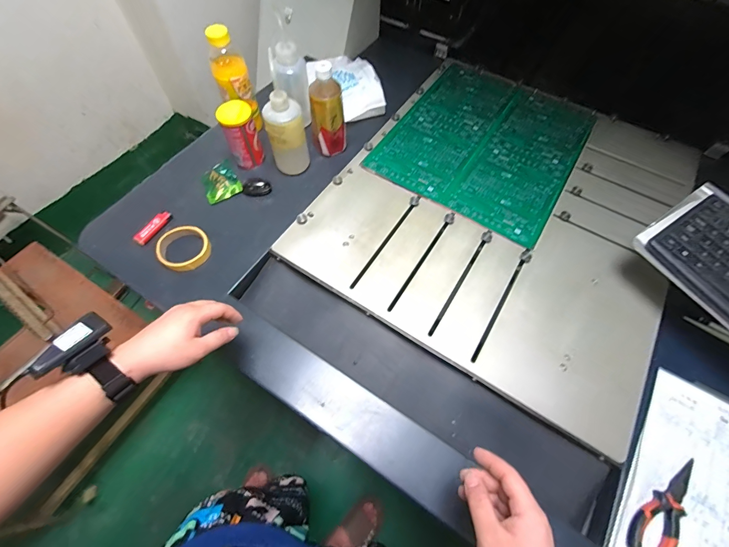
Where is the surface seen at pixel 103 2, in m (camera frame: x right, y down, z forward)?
(-1.003, -1.043, 1.288)

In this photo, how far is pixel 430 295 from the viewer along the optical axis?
589 millimetres

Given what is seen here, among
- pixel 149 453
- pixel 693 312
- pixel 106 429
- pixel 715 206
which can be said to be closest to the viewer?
pixel 715 206

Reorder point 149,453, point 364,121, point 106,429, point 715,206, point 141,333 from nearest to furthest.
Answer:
point 141,333 → point 715,206 → point 364,121 → point 106,429 → point 149,453

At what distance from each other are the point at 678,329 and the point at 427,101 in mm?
698

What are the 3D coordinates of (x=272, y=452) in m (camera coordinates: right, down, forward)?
(-0.343, 0.668, 1.250)

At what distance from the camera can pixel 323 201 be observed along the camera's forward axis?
687 millimetres

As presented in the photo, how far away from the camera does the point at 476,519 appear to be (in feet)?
1.015

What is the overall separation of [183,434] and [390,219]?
118.4 cm

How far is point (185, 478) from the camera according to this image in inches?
47.46

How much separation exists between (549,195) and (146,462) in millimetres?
1537

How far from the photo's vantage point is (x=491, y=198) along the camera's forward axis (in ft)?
2.265

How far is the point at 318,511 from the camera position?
1.131 meters

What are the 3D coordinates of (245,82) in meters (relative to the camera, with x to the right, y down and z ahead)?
(-0.246, -0.395, 0.693)

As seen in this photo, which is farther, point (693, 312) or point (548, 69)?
point (548, 69)

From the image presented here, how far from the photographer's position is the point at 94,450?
1.102m

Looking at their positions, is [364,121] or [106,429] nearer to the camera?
[364,121]

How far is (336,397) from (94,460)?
1110mm

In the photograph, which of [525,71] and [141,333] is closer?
[141,333]

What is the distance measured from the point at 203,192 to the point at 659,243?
0.829 metres

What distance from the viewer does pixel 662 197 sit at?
66.9 cm

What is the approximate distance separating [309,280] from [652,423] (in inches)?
23.18

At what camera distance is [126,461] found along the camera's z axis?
120.5 cm
